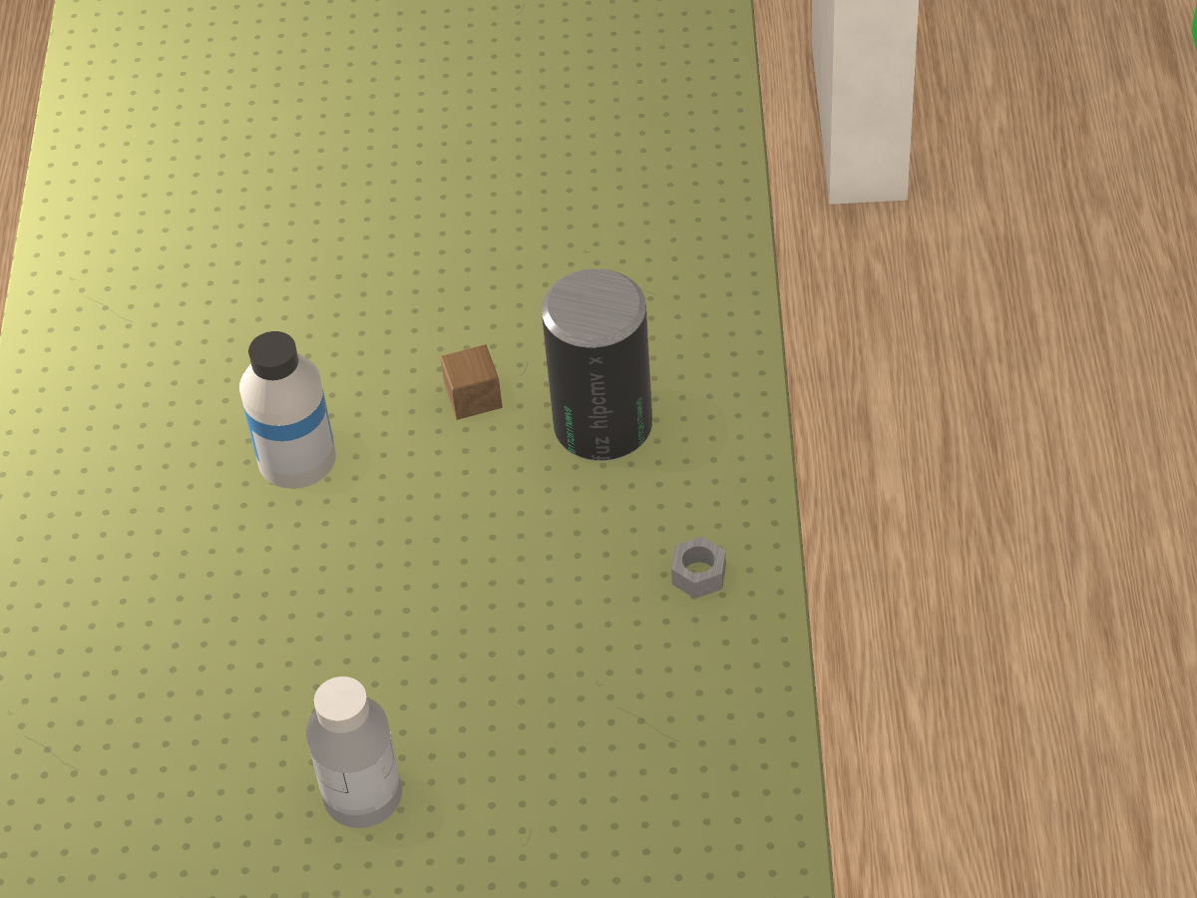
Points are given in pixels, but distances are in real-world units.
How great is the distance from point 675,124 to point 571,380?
1.085 ft

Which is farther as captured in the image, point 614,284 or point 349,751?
point 614,284

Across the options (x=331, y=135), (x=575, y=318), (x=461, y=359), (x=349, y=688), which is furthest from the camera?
(x=331, y=135)

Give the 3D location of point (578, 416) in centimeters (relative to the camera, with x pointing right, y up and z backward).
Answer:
(-1.3, 2.1, -166.2)

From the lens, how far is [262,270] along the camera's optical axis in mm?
1822

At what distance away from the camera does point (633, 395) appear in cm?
165.5

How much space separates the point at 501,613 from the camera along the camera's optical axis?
1625 millimetres

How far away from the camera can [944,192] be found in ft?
9.211

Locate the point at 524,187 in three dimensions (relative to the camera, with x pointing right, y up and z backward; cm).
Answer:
(-5.4, 18.9, -186.0)

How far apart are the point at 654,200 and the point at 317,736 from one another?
1.775 feet

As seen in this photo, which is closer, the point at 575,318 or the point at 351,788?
the point at 351,788

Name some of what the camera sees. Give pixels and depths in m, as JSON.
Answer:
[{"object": "nut", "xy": [698, 555], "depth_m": 1.636}]

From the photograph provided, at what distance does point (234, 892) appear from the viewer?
1509 millimetres

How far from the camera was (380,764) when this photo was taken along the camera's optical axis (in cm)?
149.3

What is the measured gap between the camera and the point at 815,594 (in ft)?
8.139

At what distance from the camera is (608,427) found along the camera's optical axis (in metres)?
1.666

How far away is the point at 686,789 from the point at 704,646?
0.104 meters

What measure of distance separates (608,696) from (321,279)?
409 mm
